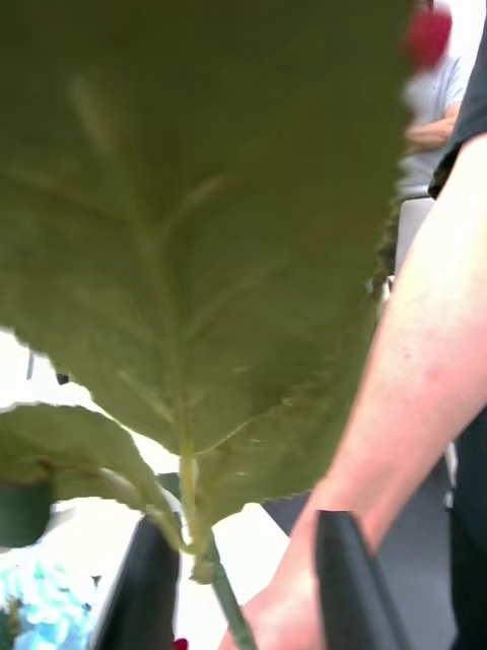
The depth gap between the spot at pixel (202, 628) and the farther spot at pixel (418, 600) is 26.5 inches.
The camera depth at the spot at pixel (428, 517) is 53.9 inches.
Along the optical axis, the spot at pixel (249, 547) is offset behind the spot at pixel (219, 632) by 3.6 inches.
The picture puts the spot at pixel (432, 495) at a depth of 57.1 inches.
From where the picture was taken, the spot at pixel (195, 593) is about 19.0 inches away.
